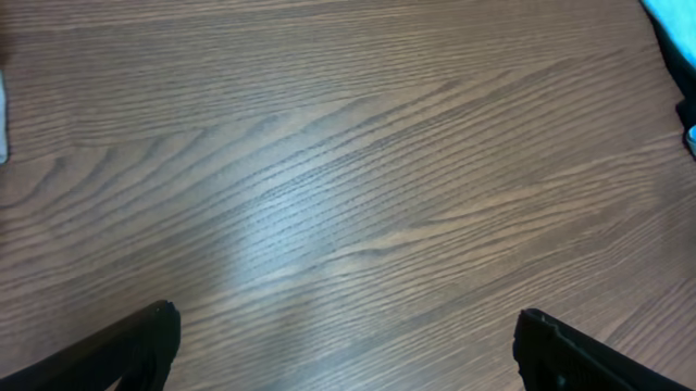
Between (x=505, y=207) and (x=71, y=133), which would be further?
(x=505, y=207)

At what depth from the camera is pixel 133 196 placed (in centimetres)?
24.3

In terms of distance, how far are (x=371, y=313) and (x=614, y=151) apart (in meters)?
0.347

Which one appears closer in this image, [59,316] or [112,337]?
[112,337]

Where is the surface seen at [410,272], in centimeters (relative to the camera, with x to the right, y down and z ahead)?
(5.2, 6.4, 30.0)

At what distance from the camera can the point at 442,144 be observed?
331mm

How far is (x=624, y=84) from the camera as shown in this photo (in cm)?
42.9

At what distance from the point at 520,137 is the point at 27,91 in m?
0.412

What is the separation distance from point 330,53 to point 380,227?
15.8 centimetres

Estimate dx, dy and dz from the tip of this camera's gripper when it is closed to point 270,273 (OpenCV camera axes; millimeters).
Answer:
(-58, 24, 169)

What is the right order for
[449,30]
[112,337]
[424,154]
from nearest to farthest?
[112,337] → [424,154] → [449,30]

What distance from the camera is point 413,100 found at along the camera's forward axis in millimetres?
329

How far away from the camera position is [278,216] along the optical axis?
0.273 metres

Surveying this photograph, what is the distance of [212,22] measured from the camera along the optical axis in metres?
0.281

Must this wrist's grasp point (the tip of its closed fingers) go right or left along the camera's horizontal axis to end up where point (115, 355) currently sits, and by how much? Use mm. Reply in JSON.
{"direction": "left", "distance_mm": 46}

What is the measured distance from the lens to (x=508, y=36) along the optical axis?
381 millimetres

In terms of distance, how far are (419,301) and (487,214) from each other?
108mm

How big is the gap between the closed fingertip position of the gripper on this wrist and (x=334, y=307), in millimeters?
187

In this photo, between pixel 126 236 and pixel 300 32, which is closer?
pixel 126 236

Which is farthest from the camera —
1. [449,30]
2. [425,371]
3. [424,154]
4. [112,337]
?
[449,30]

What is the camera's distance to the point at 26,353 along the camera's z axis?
0.697 ft

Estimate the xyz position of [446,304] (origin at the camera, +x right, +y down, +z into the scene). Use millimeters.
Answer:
(84, 94, 306)

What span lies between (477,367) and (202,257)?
0.247m

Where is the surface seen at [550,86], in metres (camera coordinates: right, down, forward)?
(0.224, -0.123, 0.389)

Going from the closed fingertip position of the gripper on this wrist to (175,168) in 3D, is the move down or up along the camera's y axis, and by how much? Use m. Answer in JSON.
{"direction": "up", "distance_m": 0.054}

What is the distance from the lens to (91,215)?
0.234m

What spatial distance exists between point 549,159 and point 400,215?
0.188 meters
